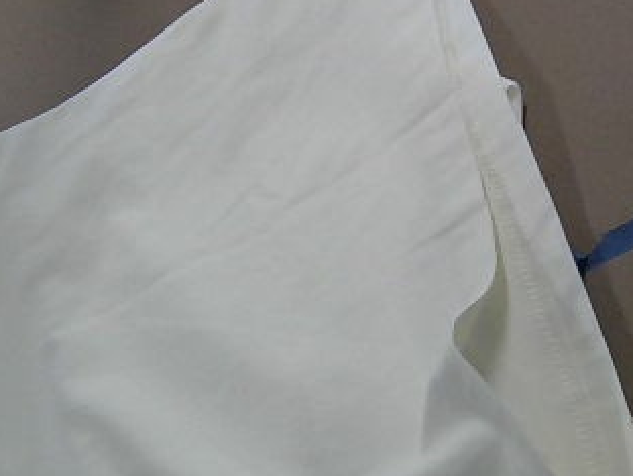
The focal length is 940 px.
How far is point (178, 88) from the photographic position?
50.4 cm

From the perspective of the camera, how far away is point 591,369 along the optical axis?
31.1 centimetres

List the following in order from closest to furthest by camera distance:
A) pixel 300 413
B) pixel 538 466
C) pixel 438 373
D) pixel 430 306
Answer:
pixel 538 466 → pixel 438 373 → pixel 430 306 → pixel 300 413

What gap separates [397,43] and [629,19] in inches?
4.19

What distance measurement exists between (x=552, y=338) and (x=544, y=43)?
120 millimetres

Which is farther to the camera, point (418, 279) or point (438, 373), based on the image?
point (418, 279)

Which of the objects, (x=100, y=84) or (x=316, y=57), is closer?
(x=316, y=57)

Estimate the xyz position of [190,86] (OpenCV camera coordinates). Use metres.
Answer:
(-0.064, -0.078, 0.498)

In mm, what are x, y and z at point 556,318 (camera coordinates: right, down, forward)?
(85, 28, 325)

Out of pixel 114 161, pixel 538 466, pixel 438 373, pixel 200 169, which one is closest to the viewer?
pixel 538 466

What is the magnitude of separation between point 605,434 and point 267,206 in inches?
7.74

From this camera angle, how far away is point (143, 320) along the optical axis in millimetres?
464

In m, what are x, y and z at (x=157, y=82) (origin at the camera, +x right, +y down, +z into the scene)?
(-0.083, -0.082, 0.516)

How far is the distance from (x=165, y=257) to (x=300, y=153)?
0.090 meters

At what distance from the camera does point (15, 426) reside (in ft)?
1.619

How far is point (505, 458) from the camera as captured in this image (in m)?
0.315

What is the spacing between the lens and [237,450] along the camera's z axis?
1.306 ft

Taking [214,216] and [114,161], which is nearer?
[214,216]

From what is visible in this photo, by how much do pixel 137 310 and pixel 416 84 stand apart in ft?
0.583

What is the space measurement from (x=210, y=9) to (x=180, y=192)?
0.099m

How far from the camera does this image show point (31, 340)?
1.669 ft

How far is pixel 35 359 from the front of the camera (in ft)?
1.645

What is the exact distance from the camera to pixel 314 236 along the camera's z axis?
412 millimetres
